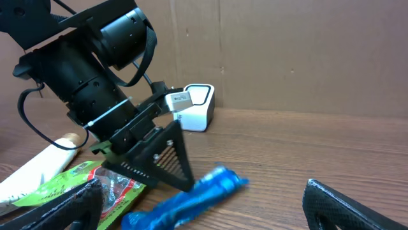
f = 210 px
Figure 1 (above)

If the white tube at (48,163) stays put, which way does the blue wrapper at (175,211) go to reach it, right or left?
left
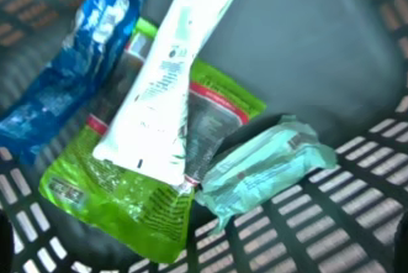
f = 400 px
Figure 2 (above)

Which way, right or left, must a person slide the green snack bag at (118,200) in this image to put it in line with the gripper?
right
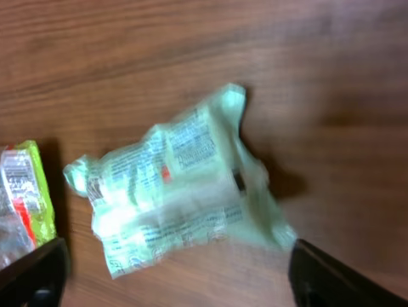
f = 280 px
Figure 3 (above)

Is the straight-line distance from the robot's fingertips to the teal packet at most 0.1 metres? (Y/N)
Y
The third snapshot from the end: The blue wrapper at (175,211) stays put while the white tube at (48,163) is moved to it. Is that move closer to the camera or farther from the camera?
closer
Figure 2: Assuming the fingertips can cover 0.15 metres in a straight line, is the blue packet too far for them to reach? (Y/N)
Y
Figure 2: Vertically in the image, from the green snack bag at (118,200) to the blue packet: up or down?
up
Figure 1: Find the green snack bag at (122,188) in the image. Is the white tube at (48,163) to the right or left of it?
left
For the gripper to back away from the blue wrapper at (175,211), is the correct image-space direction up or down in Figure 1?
up
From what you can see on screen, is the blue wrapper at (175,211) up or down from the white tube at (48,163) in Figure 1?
down
